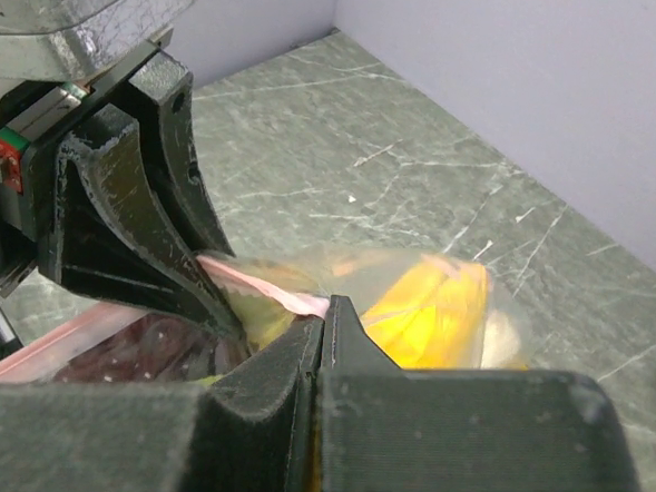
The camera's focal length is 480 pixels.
**Which sits further from the lens, the spot at pixel column 368, row 354 or the spot at pixel column 584, row 118? Answer in a sentence.**
The spot at pixel column 584, row 118 is farther.

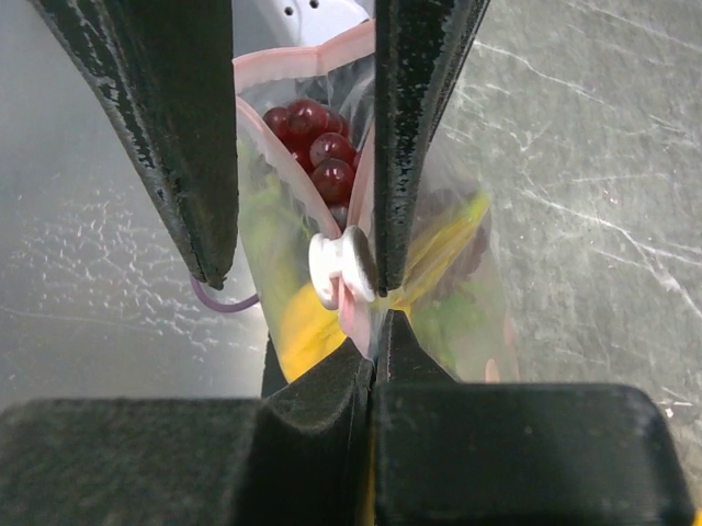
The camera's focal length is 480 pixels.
**Which sits further from the lens, the spot at pixel column 402, row 492 or the spot at pixel column 543, row 278? Answer in a sentence.**
The spot at pixel column 543, row 278 is farther.

